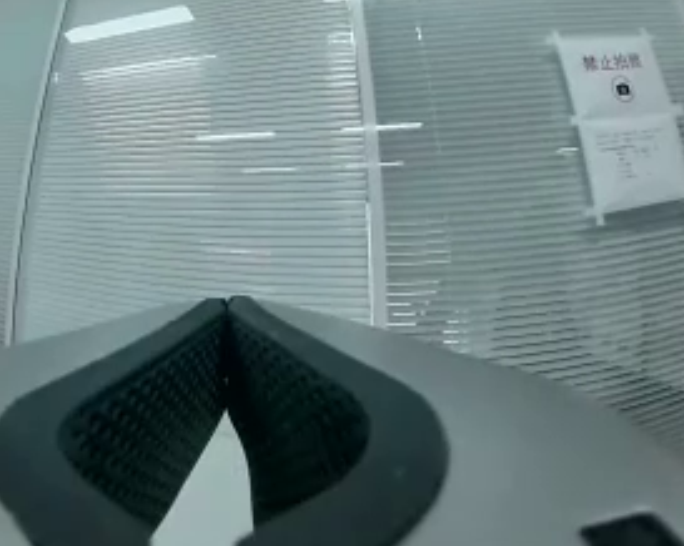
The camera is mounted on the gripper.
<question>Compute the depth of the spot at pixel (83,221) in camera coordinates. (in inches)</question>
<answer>34</answer>
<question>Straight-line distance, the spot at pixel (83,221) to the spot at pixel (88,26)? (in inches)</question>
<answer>26</answer>
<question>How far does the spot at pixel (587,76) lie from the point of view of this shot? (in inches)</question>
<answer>31</answer>
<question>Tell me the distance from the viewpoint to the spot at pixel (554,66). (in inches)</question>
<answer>31</answer>
